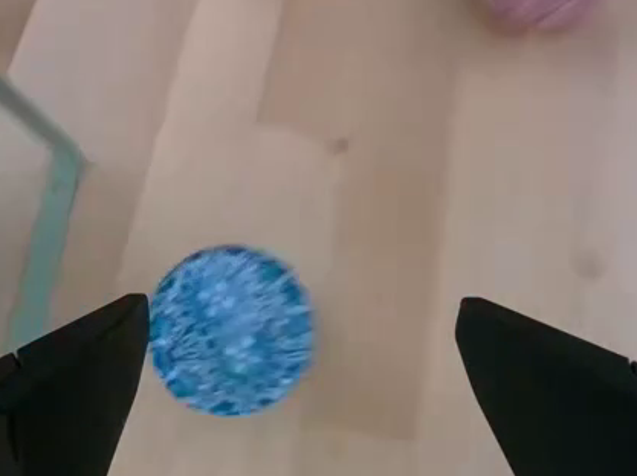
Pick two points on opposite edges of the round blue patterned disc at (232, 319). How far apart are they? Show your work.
True size ~ 6.2 cm
Edges: (229, 416), (235, 246)
Apparent size = sqrt((235 - 229)**2 + (416 - 246)**2) = 170 px
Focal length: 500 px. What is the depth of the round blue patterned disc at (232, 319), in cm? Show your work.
Distance = focal length * true size / apparent size = 500 * 6.2 / 170 = 18.2 cm
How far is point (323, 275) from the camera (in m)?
0.225
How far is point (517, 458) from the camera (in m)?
0.086
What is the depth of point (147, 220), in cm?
24.0
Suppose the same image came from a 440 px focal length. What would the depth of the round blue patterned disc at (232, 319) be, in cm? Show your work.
Distance = focal length * true size / apparent size = 440 * 6.2 / 170 = 16.0 cm
